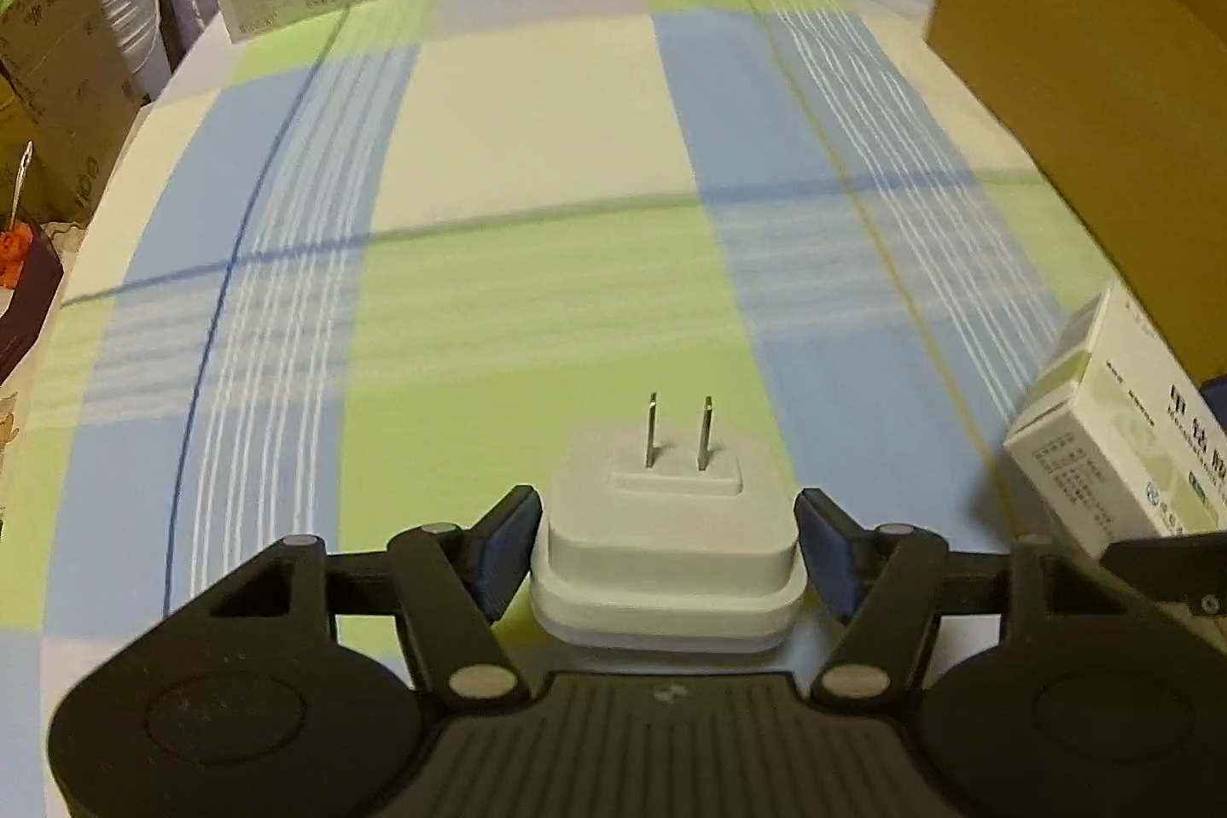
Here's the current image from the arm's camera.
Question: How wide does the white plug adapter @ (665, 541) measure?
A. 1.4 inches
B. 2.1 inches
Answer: B.

